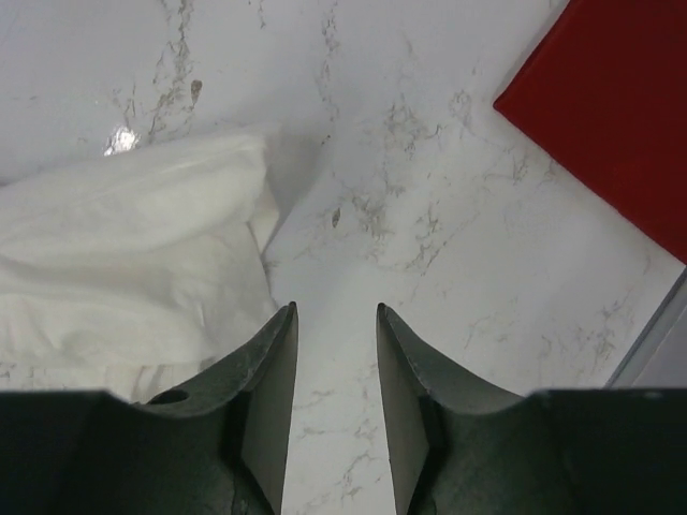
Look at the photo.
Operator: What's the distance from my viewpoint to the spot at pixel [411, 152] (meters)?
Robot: 0.306 m
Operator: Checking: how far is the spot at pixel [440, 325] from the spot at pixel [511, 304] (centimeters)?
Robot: 6.1 cm
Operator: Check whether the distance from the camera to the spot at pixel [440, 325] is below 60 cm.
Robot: yes
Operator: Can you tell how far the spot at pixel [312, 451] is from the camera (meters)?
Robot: 0.337 m
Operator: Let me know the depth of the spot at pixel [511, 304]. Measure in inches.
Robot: 13.3 in
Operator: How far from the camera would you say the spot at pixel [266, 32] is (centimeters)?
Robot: 28.0 cm
